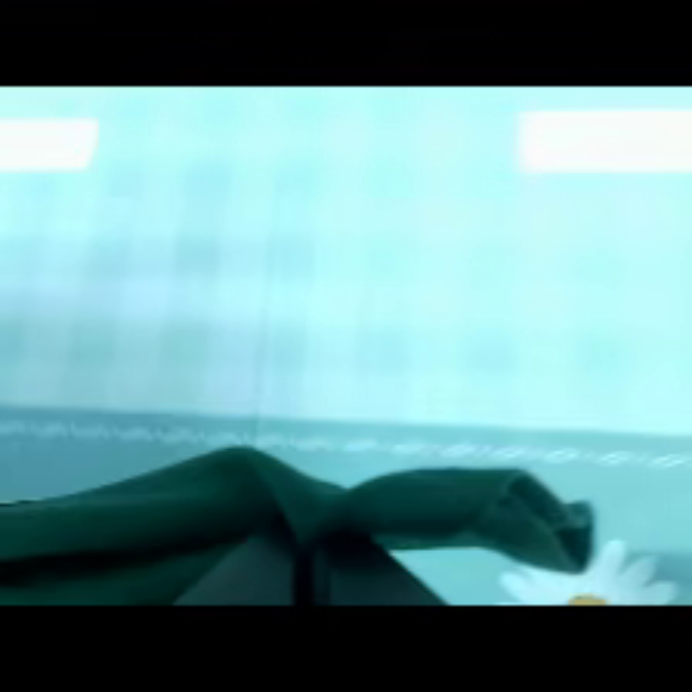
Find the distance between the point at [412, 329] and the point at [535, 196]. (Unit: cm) 15 cm.
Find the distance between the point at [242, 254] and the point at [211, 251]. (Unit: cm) 3 cm.
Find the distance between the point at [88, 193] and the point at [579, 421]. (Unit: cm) 46 cm.
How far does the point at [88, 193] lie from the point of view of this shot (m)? 0.64 m.
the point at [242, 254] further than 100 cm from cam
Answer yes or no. No.
